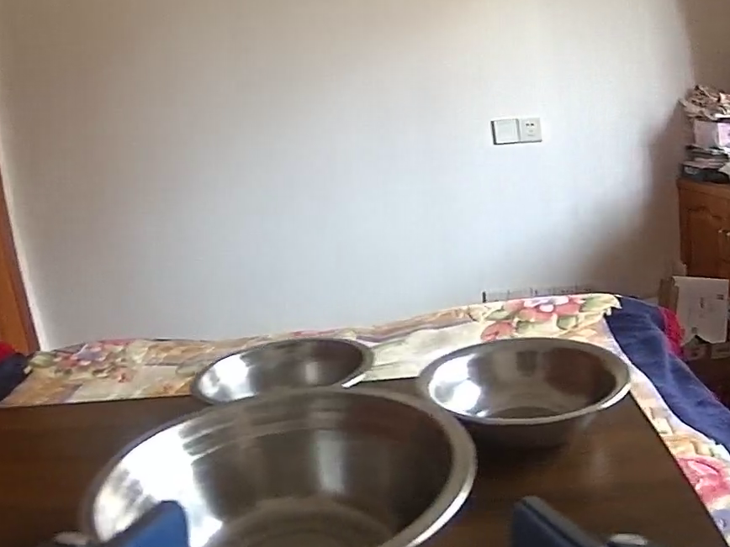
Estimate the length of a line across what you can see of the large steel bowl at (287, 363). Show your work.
True size: about 13.1 cm
Edge pixels: (193, 379), (372, 355)
Apparent size = sqrt((372 - 193)^2 + (379 - 355)^2) = 181 px
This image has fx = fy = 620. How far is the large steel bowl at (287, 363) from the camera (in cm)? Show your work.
Distance = focal length * true size / apparent size = 620 * 13.1 / 181 = 44.9 cm
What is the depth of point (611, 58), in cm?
184.1
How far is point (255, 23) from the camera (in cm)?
191.2
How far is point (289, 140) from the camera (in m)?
2.056
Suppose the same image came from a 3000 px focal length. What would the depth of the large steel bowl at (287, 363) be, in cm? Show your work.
Distance = focal length * true size / apparent size = 3000 * 13.1 / 181 = 217.1 cm
